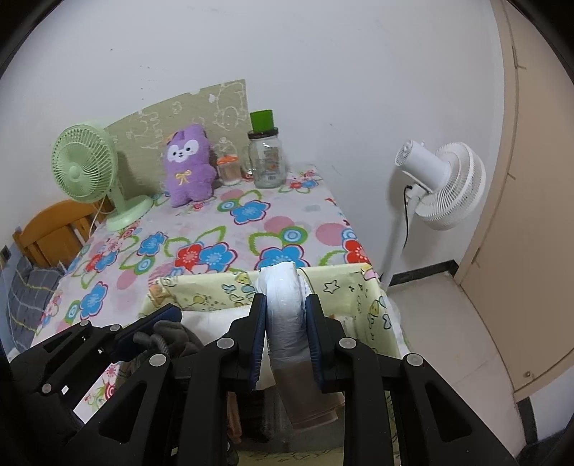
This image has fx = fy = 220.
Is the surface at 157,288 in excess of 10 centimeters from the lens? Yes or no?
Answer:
yes
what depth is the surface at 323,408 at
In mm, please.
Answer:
96 millimeters
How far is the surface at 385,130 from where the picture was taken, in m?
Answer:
0.580 meters
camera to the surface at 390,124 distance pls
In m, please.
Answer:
0.568 meters
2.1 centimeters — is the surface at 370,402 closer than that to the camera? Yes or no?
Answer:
no
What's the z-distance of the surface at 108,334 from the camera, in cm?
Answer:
8.7 centimeters
